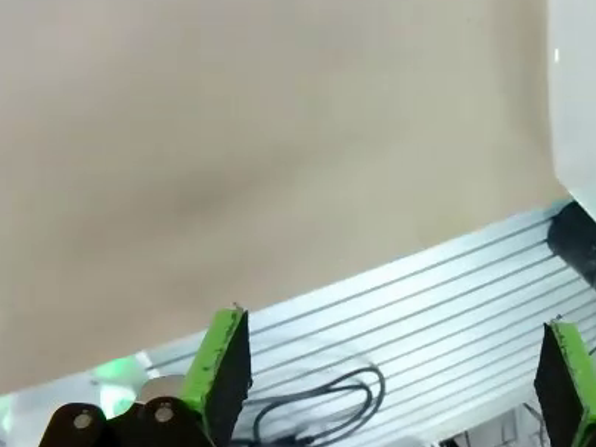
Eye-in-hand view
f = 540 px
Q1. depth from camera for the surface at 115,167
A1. That's 30.2 centimeters.

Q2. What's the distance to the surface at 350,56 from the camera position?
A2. Its depth is about 29.7 centimeters.

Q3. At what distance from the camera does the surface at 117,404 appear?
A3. It's about 53.9 centimeters away.

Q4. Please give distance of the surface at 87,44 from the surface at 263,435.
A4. Just about 53.9 centimeters.

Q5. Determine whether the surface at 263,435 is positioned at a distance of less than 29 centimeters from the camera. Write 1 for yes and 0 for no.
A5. 0

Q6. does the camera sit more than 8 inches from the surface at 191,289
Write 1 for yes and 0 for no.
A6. 1

